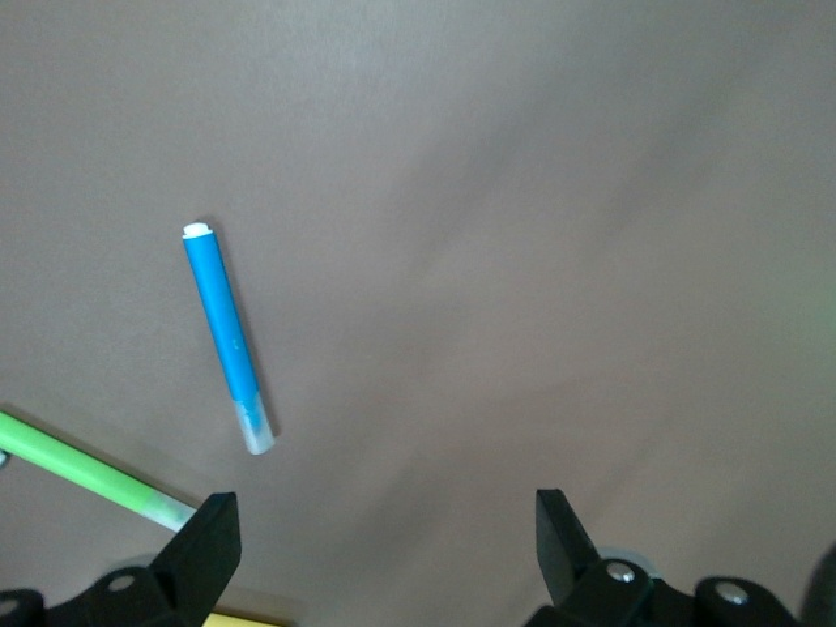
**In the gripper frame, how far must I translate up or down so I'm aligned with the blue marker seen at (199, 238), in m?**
up 0.088 meters

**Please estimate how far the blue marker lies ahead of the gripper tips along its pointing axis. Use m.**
around 0.103 meters

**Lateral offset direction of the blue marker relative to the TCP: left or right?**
left

